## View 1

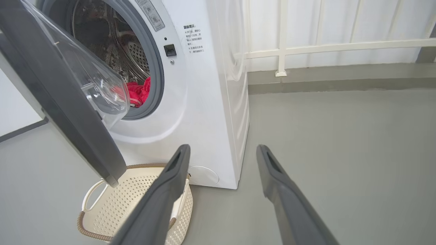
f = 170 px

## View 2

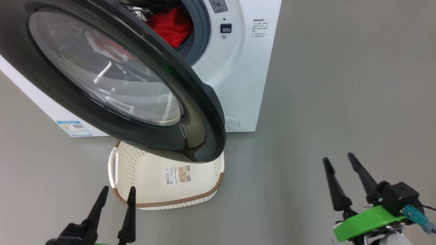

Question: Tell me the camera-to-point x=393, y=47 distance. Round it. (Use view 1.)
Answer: 0.94 meters

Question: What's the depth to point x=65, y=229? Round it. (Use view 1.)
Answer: 0.58 meters

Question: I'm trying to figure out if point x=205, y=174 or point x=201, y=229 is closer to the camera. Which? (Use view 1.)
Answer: point x=201, y=229

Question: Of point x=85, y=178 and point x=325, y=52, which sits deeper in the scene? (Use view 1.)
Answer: point x=325, y=52

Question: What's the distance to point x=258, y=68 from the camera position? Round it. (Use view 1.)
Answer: 1.33 meters

